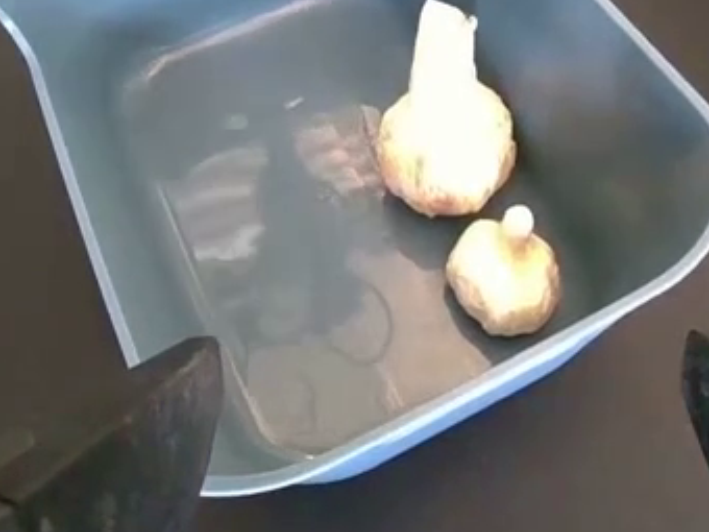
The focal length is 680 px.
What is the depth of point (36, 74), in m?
0.196
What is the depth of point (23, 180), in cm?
25.6
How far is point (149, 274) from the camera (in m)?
0.200
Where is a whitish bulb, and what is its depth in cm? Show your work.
Pixel: (503, 278)
Opposite edges: (459, 303), (551, 249)
Apparent span = √((551 − 459)² + (303 − 249)²) = 107 px
Actual span ≈ 3.1 cm
Distance = focal length × actual span / apparent span = 680 × 3.1 / 107 = 19.7 cm
